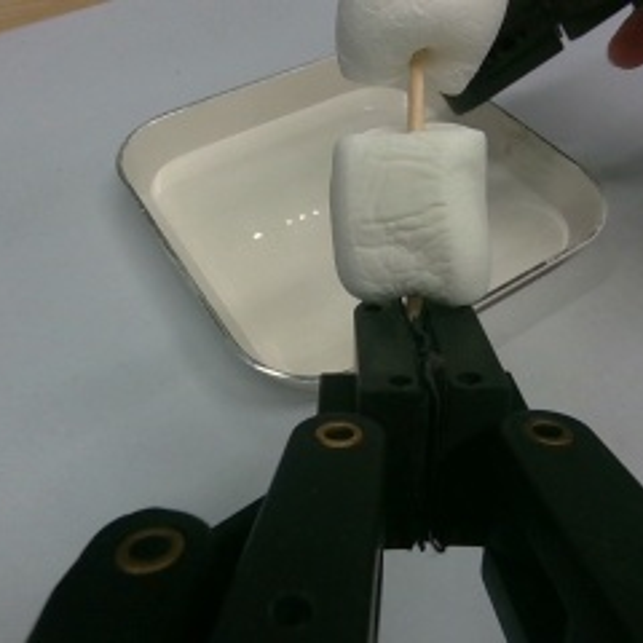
proximity winner the white marshmallow @ [405, 180] vs the white tray: The white marshmallow.
Distance (the white marshmallow @ [405, 180], the white tray @ [226, 162]): 18 cm.
